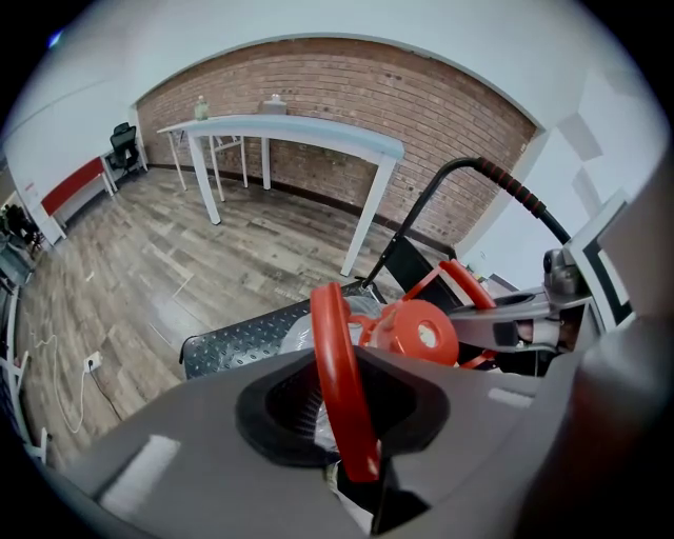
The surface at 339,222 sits 1325 millimeters from the camera.
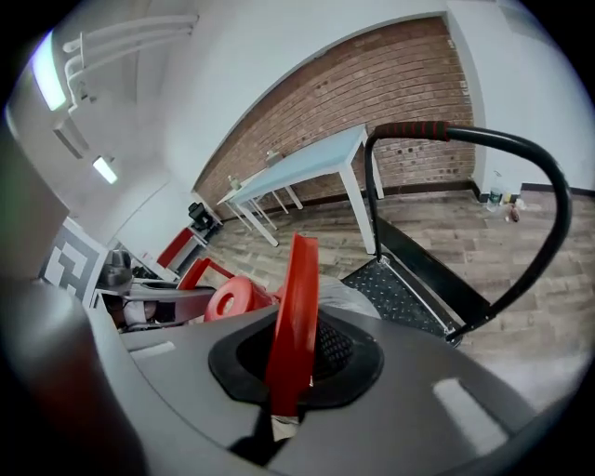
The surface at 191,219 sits 3419 millimeters from the camera.
